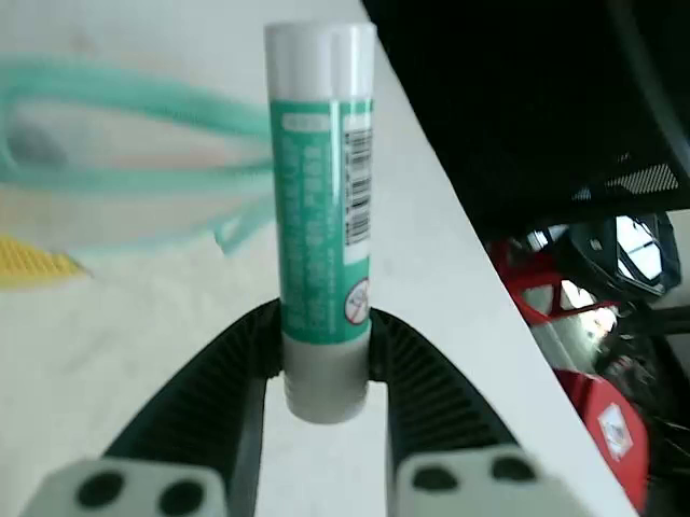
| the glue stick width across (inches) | 0.8 |
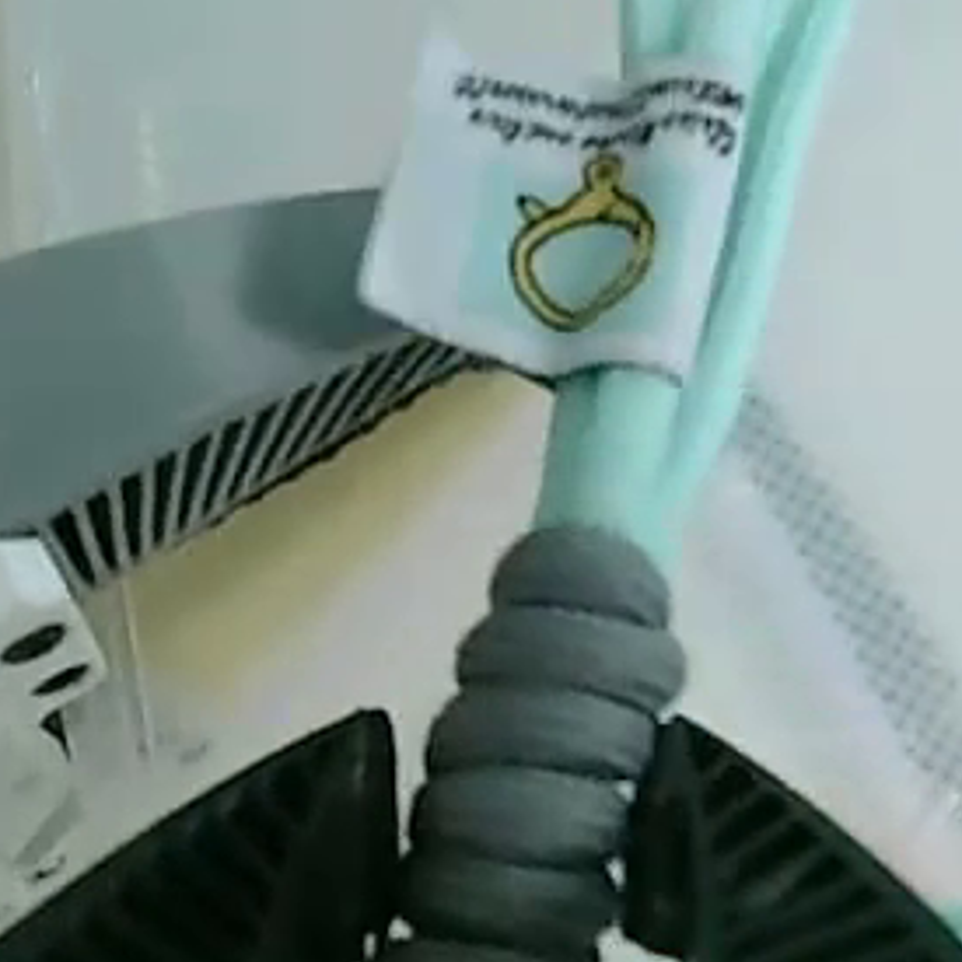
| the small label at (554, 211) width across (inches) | 1.2 |
